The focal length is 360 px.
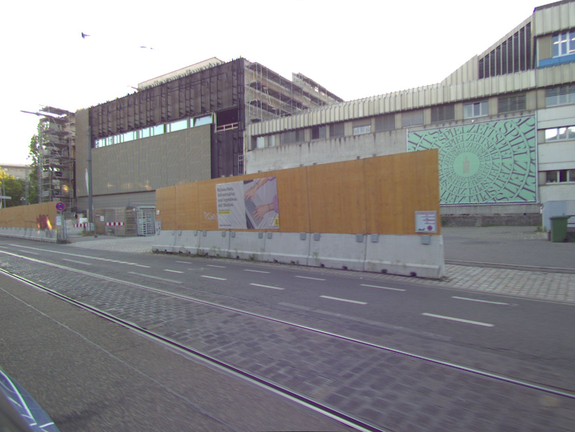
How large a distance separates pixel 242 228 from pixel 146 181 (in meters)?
42.1

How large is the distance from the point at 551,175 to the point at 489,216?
5627 mm

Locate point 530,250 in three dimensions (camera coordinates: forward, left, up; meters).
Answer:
(11.67, -8.12, -1.13)

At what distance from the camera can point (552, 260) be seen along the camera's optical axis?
9.91m

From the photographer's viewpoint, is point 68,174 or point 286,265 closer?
point 286,265

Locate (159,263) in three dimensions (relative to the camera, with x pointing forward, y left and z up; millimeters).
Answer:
(13051, 4587, -1640)

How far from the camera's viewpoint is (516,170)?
26188mm

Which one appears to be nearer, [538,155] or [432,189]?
[432,189]

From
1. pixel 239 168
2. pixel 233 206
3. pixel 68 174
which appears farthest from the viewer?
pixel 68 174

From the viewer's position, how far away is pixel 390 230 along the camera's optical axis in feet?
30.1

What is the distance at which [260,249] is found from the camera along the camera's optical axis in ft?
40.6

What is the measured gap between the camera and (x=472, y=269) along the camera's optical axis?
9.53m

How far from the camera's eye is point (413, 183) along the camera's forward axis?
8661 millimetres

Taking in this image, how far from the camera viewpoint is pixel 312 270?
1049cm

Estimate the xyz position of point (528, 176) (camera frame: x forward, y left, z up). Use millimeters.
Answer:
(25763, -17834, 2828)

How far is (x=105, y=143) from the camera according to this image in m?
57.6

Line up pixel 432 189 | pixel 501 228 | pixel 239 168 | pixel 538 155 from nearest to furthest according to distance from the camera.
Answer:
pixel 432 189
pixel 501 228
pixel 538 155
pixel 239 168

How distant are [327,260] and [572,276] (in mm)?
5938

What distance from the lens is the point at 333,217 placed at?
34.0ft

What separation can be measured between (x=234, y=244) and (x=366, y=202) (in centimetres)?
587

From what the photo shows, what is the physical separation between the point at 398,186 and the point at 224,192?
7.13 metres

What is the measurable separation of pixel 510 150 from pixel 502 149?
54cm

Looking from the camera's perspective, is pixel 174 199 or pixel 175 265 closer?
pixel 175 265
